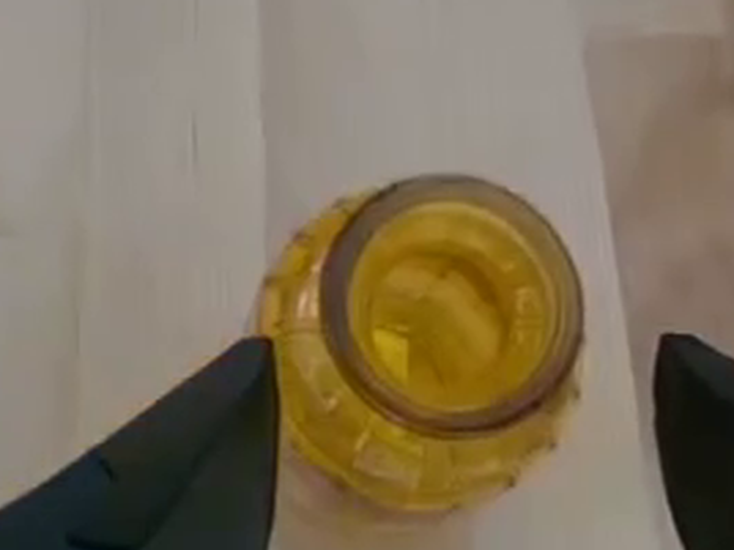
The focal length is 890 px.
Question: Along the viewing direction, how far away is the surface at column 587, row 540 in centimetres? Roughly is fine.
Answer: 22

Question: Relative to the camera, is the surface at column 549, row 348 nearer than the surface at column 551, row 119? Answer yes or no.
Answer: Yes

Question: Range to the surface at column 683, row 201 in centimetres? Roughly is fine.
Answer: 25

Question: i need the depth for the surface at column 535, row 507
Report lengths in centimetres. Roughly is fine.
Answer: 22

Question: Find the distance between the surface at column 195, row 507 and the camera. Report lengths in centimetres. Roughly is fine.
Answer: 7

Question: Report the depth value at the surface at column 729, row 184. Report lengths in centimetres. Roughly is fine.
Answer: 25

Question: In three-dimensional space, how far apart are the surface at column 535, row 507 and the surface at column 551, row 119 in centimetres? Roughly is fine.
Answer: 11

